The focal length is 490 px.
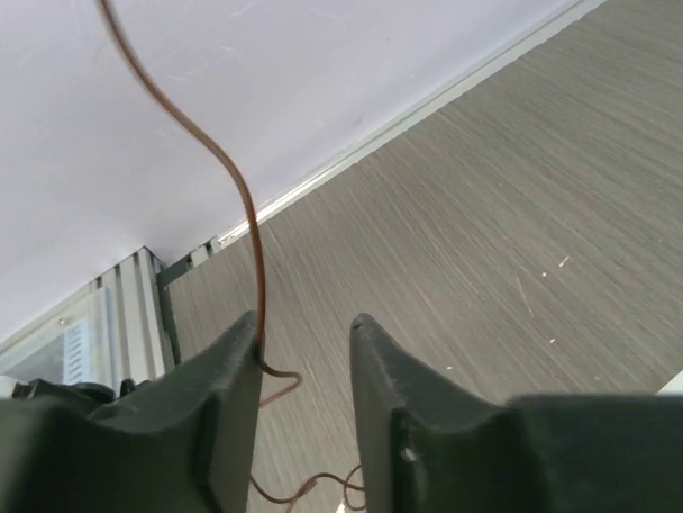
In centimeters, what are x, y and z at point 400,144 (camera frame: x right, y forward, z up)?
(6.4, 53.9, 12.2)

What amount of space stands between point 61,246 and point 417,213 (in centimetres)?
43.2

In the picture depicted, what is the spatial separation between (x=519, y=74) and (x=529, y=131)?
92mm

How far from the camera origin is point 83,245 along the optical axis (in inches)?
23.16

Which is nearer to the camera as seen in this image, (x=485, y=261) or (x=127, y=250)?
(x=485, y=261)

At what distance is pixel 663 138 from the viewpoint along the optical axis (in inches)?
16.08

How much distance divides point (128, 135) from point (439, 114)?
345 millimetres

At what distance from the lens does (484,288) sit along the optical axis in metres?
0.391

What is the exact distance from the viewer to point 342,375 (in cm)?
39.6

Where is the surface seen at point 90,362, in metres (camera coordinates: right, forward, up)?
(-0.281, 0.524, -0.119)

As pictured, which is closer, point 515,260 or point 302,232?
point 515,260

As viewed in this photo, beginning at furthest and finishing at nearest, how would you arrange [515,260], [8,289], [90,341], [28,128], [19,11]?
[8,289]
[90,341]
[28,128]
[19,11]
[515,260]

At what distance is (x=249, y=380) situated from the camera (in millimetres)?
92

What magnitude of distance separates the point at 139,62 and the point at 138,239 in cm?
22.3

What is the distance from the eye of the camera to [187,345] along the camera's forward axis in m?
0.487

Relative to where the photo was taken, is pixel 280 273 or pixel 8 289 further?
pixel 8 289

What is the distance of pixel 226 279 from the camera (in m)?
0.523

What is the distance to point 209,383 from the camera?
87mm

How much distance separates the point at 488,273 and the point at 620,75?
0.243 metres

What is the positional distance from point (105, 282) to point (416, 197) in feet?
1.343

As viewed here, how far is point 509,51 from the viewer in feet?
1.896

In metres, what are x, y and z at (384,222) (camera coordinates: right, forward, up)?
(0.041, 0.479, 0.033)

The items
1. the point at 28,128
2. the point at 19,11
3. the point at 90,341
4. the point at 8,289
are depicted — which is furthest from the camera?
the point at 8,289
